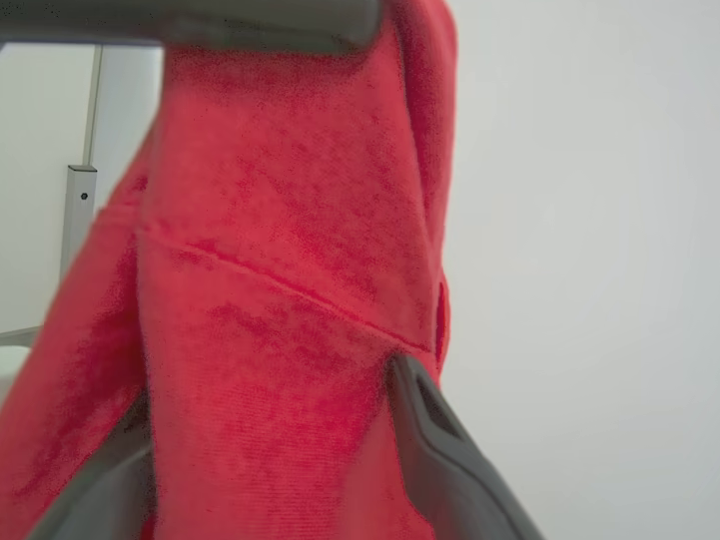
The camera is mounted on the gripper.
> I'm trying to tell which is farther from the camera, the spot at pixel (x=709, y=4) or the spot at pixel (x=504, y=87). Tell me briefly.
My answer is the spot at pixel (x=504, y=87).
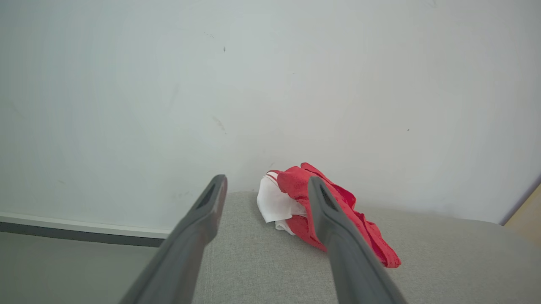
> I'm trying to tell which is farther from the camera, the spot at pixel (x=228, y=35) or the spot at pixel (x=298, y=267). Tell me briefly.
My answer is the spot at pixel (x=228, y=35).
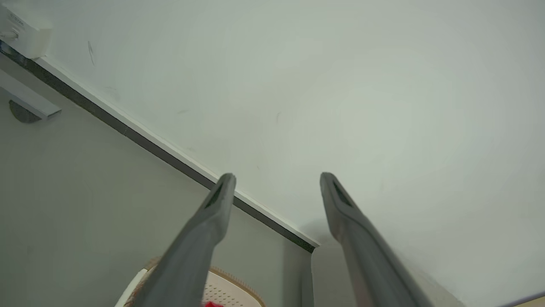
> I'm trying to tell which is farther from the camera, the spot at pixel (x=489, y=157) or the spot at pixel (x=104, y=64). Tell me briefly.
My answer is the spot at pixel (x=489, y=157).
